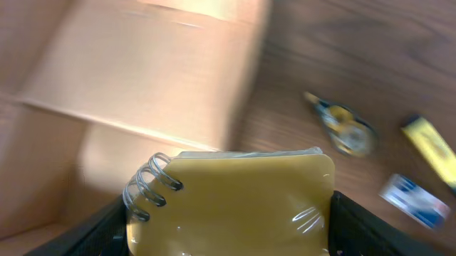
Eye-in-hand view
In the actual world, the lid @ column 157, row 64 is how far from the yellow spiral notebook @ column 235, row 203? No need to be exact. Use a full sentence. Measured in 3D, the distance from the lid to the yellow spiral notebook is 172 mm.
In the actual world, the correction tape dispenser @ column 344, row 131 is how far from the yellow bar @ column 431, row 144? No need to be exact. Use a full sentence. Measured in 3D, the distance from the correction tape dispenser to the yellow bar is 96 mm.
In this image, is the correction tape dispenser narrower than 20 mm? Nope.
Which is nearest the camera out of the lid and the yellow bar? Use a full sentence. Checking the lid against the yellow bar, the one with less depth is the lid.
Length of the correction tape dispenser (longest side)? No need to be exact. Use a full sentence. Measured end to end, the correction tape dispenser is approximately 99 mm.
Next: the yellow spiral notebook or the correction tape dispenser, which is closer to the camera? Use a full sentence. Comparing the yellow spiral notebook with the correction tape dispenser, the nearer to the camera is the yellow spiral notebook.
